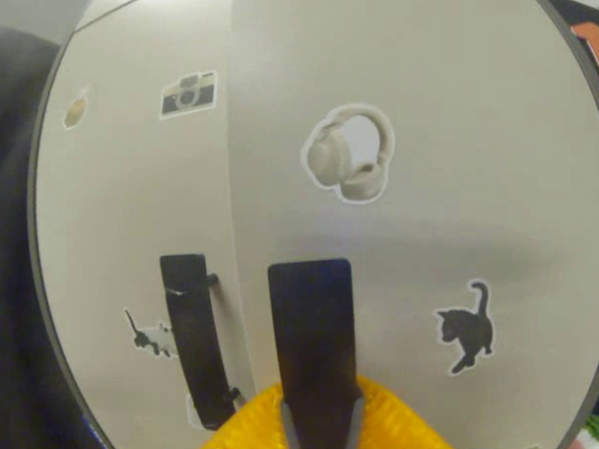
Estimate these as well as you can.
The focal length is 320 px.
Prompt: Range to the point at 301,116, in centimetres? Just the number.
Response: 17.5

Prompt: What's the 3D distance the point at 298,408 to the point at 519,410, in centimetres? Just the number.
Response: 17.2

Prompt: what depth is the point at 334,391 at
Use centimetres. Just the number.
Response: 11.6

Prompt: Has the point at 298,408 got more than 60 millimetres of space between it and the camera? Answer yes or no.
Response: Yes

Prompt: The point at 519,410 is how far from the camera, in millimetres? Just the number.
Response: 148

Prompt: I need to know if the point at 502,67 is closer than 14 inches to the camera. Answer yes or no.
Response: Yes

